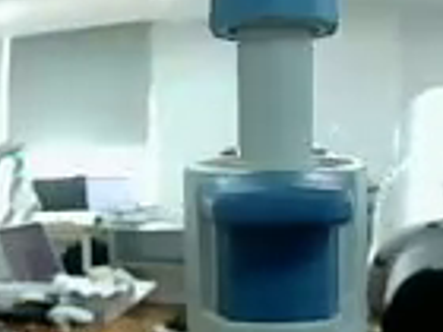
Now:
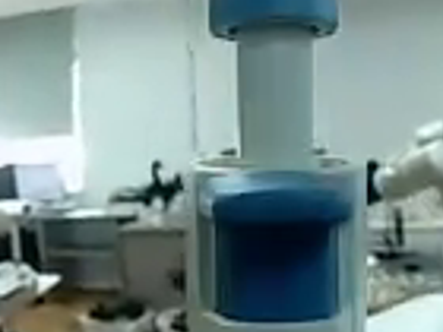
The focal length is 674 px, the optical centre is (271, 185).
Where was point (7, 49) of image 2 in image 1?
[86, 59]
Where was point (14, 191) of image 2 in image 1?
[84, 202]
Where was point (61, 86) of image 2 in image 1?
[138, 99]
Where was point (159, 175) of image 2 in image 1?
hidden
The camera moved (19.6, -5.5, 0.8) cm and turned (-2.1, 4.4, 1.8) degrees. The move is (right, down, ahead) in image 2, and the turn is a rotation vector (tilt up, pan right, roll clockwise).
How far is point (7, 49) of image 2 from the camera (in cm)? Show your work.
Match in image 1: (86, 59)
Lens distortion: too large to triangulate
Depth ≈ 563.8 cm
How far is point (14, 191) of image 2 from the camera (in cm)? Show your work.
Match in image 1: (84, 202)
Lens distortion: too large to triangulate
Depth ≈ 561.3 cm
